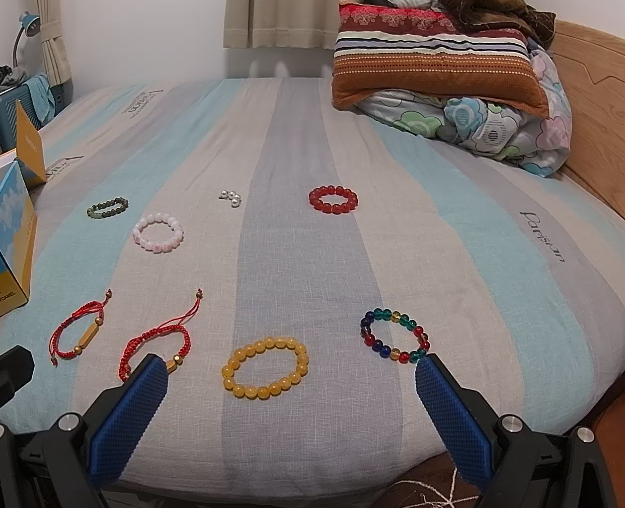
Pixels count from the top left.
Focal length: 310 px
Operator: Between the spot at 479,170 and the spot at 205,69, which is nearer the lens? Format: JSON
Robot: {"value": "spot at 479,170"}
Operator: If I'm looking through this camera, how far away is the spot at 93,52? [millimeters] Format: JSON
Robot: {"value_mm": 926}
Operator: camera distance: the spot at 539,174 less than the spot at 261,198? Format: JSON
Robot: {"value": false}
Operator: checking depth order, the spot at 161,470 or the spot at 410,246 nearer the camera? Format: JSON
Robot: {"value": "spot at 161,470"}
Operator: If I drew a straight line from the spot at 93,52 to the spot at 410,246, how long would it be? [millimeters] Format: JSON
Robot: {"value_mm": 1581}
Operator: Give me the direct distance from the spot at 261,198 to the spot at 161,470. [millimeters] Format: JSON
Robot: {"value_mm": 370}
